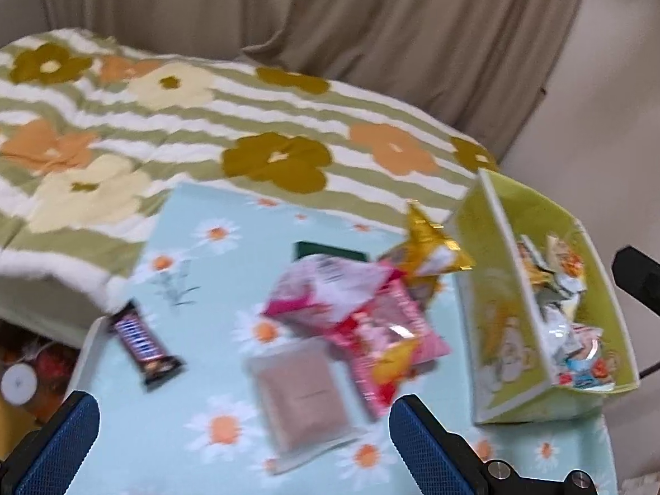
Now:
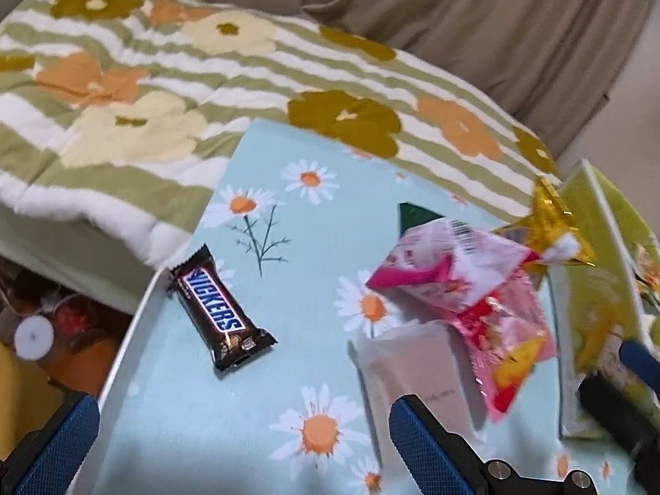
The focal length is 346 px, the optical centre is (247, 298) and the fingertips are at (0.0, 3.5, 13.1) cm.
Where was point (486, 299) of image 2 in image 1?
[353, 315]
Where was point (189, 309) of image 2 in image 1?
[123, 345]
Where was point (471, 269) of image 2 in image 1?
[334, 293]
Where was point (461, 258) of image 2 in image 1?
[320, 287]
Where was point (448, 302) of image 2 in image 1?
[317, 321]
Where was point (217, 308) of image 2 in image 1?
[141, 343]
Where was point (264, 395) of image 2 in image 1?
[180, 403]
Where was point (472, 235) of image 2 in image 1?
[335, 265]
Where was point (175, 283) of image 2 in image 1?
[113, 327]
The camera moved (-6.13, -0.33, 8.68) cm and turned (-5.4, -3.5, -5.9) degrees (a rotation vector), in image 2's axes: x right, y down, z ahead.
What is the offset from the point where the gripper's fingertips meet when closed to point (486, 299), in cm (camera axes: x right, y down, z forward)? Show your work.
Same point in image 1: (353, 315)
Lens distortion: too large to triangulate
Estimated depth ≈ 20.9 cm
Right of the camera ≈ 17.5 cm
Down from the camera ≈ 0.1 cm
From the fingertips = (right, down, depth) − fingertips = (17.5, 0.1, 20.9) − (0.0, 3.5, 13.1) = (17.5, -3.4, 7.8) cm
Would the fingertips close on that exact spot? no
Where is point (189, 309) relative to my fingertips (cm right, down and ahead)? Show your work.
Same point in image 1: (123, 345)
Lens distortion: too large to triangulate
Estimated depth ≈ 23.1 cm
Right of the camera = (x − centre x) × depth / focal length = (189 − 247) × 23.1 / 346 = -3.9 cm
Down from the camera = (y − centre y) × depth / focal length = (309 − 298) × 23.1 / 346 = 0.7 cm
From the fingertips = (right, down, depth) − fingertips = (-3.9, 0.7, 23.1) − (0.0, 3.5, 13.1) = (-3.9, -2.8, 10.0) cm
Would the fingertips close on that exact spot? no
